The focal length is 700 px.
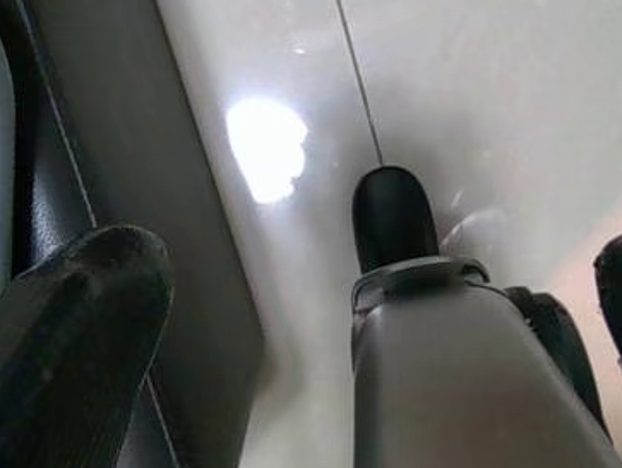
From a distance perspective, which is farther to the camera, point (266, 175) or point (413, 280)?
point (266, 175)

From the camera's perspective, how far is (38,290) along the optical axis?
0.077 m

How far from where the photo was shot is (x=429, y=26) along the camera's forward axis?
60.9 centimetres

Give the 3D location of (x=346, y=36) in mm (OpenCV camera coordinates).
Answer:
(32, -177, 615)

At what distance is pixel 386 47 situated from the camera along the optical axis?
2.018 ft

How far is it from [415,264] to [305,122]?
30.4 centimetres

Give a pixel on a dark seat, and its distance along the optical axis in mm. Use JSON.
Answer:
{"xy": [72, 122], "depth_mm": 241}

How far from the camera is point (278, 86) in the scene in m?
0.622

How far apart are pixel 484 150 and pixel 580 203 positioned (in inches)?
3.93

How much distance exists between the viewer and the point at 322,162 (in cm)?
63.2

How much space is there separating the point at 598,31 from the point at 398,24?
0.178 metres

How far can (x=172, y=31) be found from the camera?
2.019ft

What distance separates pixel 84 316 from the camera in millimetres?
75

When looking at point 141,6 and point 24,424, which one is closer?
point 24,424

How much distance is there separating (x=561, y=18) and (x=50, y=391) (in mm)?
621

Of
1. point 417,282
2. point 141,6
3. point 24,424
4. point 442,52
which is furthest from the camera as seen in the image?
point 442,52

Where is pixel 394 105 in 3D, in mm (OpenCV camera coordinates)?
(76, -116, 623)

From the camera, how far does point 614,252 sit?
0.099 meters
